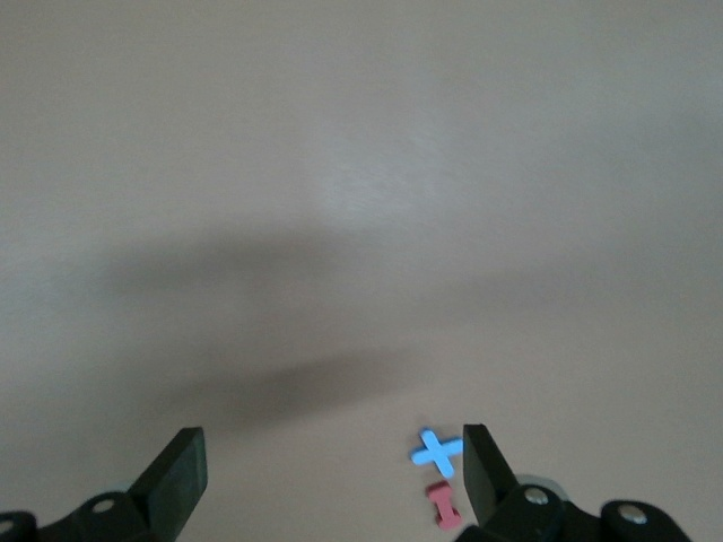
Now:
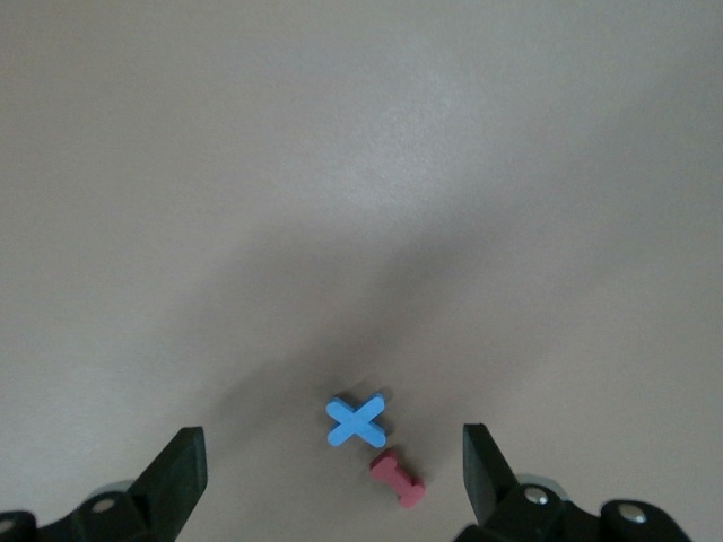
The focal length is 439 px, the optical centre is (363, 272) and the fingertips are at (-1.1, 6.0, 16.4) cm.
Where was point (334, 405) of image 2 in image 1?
[430, 434]
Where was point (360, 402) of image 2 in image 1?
[447, 438]
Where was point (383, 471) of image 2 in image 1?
[440, 496]
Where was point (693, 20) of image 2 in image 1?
out of view
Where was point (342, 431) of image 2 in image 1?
[425, 455]
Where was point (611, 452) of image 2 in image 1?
out of view
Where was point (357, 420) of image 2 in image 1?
[440, 451]
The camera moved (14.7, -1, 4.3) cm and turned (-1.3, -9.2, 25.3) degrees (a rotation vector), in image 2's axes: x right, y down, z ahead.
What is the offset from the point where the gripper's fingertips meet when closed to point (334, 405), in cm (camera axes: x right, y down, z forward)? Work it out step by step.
In image 1: (430, 434)
Lens distortion: small
With the camera's turn undone = (430, 434) rotated by (1.3, 9.2, -25.3) degrees = (566, 369)
Parallax in x = 566 - 334 = 232 px
Pixels from centre = 566 - 363 = 203 px
Depth = (focal length * move right - pixels from centre * move ahead) / parallax = (439 * 14.7 - 203 * 4.3) / 232 = (6453.3 - 872.9) / 232 = 5580.4 / 232 = 24.1 cm
Right of the camera = (x - centre x) * depth / focal length = (334 - 363) * 24.1 / 439 = -1.6 cm
Down from the camera = (y - centre y) * depth / focal length = (405 - 272) * 24.1 / 439 = 7.3 cm
From the fingertips = (right, down, depth) - fingertips = (-1.6, 7.3, 24.1) - (-1.1, 6.0, 16.4) = (-0.5, 1.3, 7.7) cm
Would closing now pinch that exact spot? no
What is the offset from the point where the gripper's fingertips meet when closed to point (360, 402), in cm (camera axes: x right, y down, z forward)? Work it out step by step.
In image 1: (447, 438)
Lens distortion: small
With the camera's turn undone = (447, 438) rotated by (1.3, 9.2, -25.3) degrees = (585, 366)
Parallax in x = 585 - 360 = 225 px
Pixels from centre = 585 - 363 = 222 px
Depth = (focal length * move right - pixels from centre * move ahead) / parallax = (439 * 14.7 - 222 * 4.3) / 225 = (6453.3 - 954.6) / 225 = 5498.7 / 225 = 24.4 cm
Right of the camera = (x - centre x) * depth / focal length = (360 - 363) * 24.4 / 439 = -0.2 cm
Down from the camera = (y - centre y) * depth / focal length = (402 - 272) * 24.4 / 439 = 7.2 cm
From the fingertips = (right, down, depth) - fingertips = (-0.2, 7.2, 24.4) - (-1.1, 6.0, 16.4) = (0.9, 1.2, 8.0) cm
Would closing now pinch that exact spot? no
